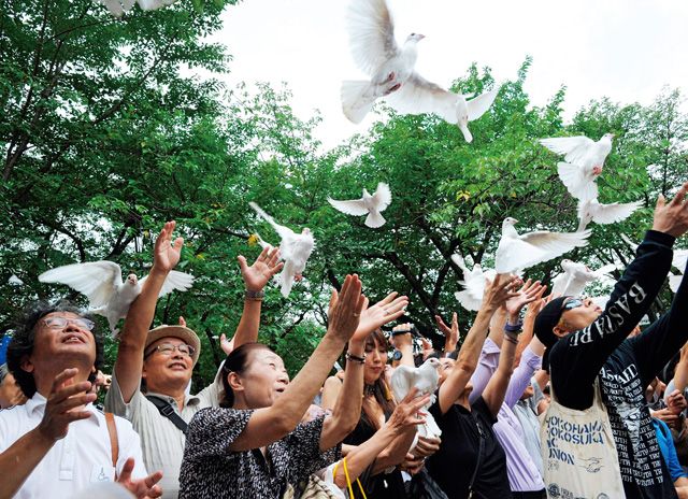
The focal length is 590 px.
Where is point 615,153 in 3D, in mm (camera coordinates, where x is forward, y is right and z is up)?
(9625, 4402, 1560)

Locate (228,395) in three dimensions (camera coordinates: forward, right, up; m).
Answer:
(2.55, -0.50, -0.63)

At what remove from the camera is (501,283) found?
10.3ft

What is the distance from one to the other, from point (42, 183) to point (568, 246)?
7.36 m

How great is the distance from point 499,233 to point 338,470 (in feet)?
29.8

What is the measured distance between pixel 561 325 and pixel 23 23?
29.6 ft

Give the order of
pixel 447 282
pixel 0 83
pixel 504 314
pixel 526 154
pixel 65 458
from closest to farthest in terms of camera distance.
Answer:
pixel 65 458 → pixel 504 314 → pixel 0 83 → pixel 526 154 → pixel 447 282

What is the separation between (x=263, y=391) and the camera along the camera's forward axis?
7.95 ft

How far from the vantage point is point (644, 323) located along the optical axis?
48.8ft

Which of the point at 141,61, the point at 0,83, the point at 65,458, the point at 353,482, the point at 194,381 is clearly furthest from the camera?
the point at 194,381

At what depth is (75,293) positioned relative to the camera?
314 inches

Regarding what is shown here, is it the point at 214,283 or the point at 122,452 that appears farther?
the point at 214,283

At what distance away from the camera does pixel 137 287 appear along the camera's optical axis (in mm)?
2949

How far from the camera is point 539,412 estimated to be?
5.26 meters

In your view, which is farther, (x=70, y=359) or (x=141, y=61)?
(x=141, y=61)

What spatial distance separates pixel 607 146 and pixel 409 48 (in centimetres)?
213

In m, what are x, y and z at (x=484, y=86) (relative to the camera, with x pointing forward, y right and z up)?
(13.59, 3.21, 3.73)

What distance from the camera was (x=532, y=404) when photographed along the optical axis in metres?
4.73

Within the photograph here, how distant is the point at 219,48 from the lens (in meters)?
10.3

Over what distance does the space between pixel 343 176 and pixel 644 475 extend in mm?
10840

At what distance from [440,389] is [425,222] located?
9.62m

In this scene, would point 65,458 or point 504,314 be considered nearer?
point 65,458

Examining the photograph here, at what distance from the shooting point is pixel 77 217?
31.7 ft
